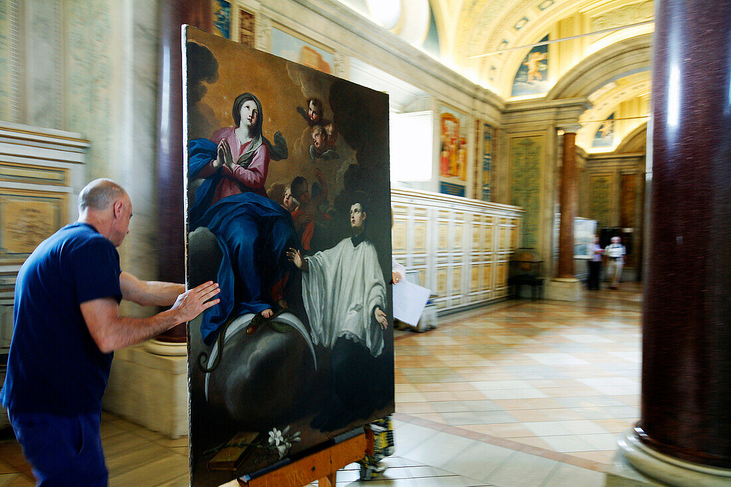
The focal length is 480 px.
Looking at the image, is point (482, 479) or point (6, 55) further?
point (6, 55)

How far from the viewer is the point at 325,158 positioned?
7.28ft

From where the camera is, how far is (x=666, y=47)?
2205 millimetres

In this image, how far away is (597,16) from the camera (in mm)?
11883

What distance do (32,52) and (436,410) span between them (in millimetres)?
4493

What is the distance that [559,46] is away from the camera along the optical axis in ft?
40.2

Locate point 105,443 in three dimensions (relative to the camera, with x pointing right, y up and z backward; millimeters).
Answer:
(-1828, -1406, -3367)

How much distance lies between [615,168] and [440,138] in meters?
12.4

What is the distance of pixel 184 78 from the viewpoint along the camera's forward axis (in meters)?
1.71

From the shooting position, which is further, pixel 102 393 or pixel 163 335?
pixel 163 335

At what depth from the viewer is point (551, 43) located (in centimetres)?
1203

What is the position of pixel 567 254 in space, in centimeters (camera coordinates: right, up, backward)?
(515, -29, -1220)

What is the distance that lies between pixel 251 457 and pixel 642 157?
2023cm

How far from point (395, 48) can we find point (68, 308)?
7.57 metres

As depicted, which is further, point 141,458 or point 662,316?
point 141,458

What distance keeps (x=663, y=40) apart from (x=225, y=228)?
7.07 feet

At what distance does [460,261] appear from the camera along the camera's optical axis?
31.2 feet

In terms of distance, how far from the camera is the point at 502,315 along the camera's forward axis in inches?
367

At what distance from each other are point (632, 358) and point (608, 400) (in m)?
2.06

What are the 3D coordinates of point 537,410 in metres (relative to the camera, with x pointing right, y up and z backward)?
(1.54, -1.50, -4.28)

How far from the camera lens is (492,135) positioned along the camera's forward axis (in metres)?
12.4

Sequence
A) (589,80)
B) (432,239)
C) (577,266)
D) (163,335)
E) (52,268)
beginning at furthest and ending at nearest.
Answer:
(577,266), (589,80), (432,239), (163,335), (52,268)

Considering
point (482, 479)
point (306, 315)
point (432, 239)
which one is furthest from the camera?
point (432, 239)
